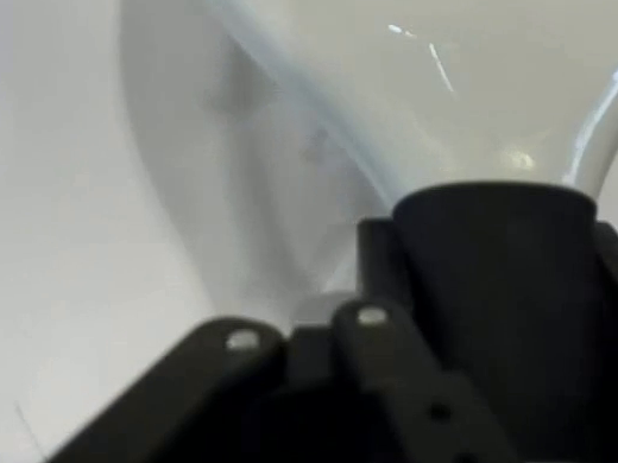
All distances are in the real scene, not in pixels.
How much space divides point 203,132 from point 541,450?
0.647 feet

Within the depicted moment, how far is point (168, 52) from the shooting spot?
293 millimetres

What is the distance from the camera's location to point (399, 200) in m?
0.15

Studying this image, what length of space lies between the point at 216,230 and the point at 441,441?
21.1cm

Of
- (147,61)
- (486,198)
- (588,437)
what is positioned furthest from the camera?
(147,61)

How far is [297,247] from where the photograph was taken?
0.30 m

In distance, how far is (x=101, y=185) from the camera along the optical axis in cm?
29.6

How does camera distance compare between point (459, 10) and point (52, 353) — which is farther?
point (52, 353)

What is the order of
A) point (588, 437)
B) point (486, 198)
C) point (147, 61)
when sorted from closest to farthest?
point (588, 437)
point (486, 198)
point (147, 61)

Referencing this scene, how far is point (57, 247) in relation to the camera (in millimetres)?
297

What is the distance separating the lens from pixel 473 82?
6.06 inches

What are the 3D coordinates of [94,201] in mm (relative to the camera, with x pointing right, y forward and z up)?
(-73, 296, 11)

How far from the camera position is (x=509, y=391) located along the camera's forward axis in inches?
4.97

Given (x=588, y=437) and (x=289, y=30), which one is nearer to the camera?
(x=588, y=437)

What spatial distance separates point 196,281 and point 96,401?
0.05m

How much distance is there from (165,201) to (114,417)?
0.20 m

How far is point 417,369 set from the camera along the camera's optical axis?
108mm

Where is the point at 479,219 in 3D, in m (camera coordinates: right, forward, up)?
(0.028, 0.142, 0.002)

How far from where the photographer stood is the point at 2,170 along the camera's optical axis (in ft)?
0.97

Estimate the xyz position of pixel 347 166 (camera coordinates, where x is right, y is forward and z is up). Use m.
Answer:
(0.013, 0.298, 0.022)

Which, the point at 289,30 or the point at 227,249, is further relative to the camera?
the point at 227,249

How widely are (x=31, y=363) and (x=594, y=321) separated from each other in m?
0.22

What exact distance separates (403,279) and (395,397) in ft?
0.14
